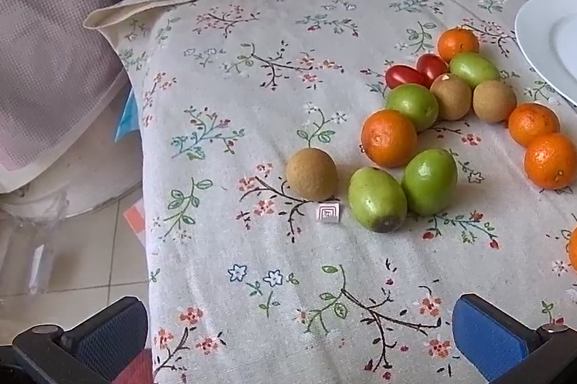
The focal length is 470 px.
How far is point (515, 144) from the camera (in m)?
0.272
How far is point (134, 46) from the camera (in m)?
0.455
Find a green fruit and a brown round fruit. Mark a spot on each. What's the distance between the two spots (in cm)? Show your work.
Green fruit: at (376, 201), depth: about 22.7 cm
Brown round fruit: at (309, 167), depth: about 24.4 cm
Offset across the image: about 3.7 cm
Depth offset = 24.4 - 22.7 = 1.7 cm
Distance = sqrt(offset across the image^2 + depth offset^2) = sqrt(3.7^2 + 1.7^2) = 4.1 cm
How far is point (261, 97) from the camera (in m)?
0.317
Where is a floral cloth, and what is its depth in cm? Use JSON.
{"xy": [285, 319], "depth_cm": 21.5}
